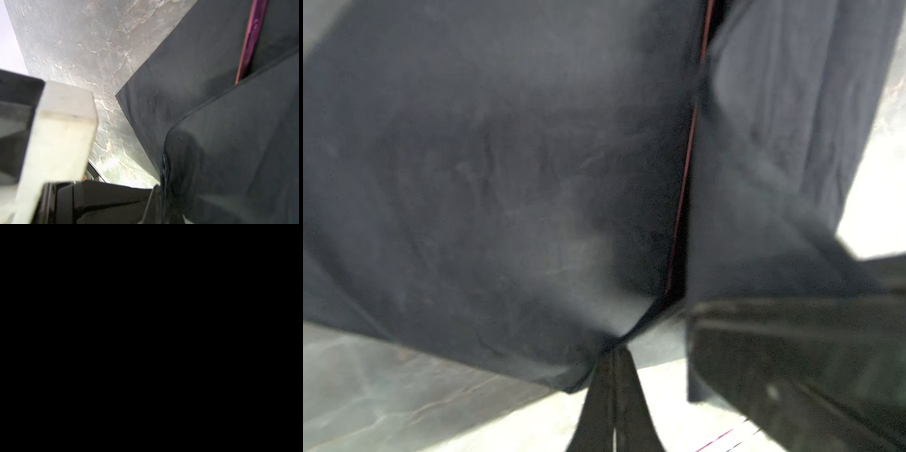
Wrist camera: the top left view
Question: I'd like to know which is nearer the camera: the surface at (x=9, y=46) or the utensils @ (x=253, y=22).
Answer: utensils @ (x=253, y=22)

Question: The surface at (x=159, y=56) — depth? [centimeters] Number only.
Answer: 10.6

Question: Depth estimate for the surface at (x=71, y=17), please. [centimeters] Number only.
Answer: 18.0

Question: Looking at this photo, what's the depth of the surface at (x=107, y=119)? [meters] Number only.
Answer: 0.204

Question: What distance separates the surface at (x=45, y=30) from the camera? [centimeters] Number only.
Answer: 25.9

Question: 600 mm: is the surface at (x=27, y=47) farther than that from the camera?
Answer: No.

